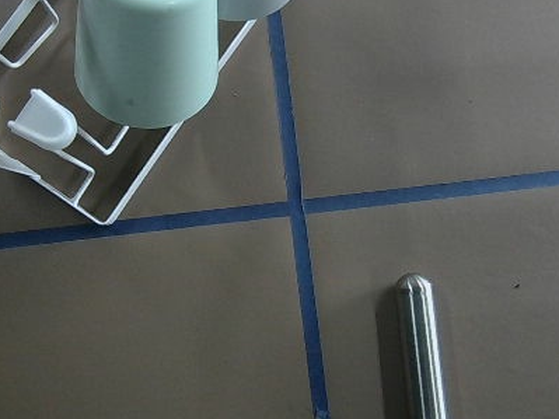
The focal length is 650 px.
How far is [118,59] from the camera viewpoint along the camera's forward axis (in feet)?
0.95

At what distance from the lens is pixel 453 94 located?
1.412 feet

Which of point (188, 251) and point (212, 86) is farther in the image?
point (188, 251)

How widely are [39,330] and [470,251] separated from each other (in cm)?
28.0

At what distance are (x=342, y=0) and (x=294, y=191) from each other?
0.431 ft

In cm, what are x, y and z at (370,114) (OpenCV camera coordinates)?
(6.0, -6.3, 42.8)

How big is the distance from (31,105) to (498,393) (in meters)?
0.33

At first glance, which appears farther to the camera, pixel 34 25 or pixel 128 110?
pixel 34 25

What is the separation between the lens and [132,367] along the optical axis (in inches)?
16.31

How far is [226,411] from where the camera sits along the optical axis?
1.362 feet

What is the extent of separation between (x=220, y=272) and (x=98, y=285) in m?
0.08

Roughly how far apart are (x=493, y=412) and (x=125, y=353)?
0.24 meters

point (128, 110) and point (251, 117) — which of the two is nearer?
point (128, 110)

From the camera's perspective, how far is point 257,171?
0.42 m

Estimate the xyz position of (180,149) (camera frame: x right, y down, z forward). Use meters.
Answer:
(-0.065, -0.039, 0.423)

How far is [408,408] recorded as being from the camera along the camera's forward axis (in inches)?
16.44

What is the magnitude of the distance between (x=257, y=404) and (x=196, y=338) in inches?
2.21

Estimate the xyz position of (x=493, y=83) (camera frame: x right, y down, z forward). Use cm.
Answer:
(14.1, -8.3, 43.2)

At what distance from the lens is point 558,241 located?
42.7 centimetres

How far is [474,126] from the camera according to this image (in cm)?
43.0

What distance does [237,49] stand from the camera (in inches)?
16.82
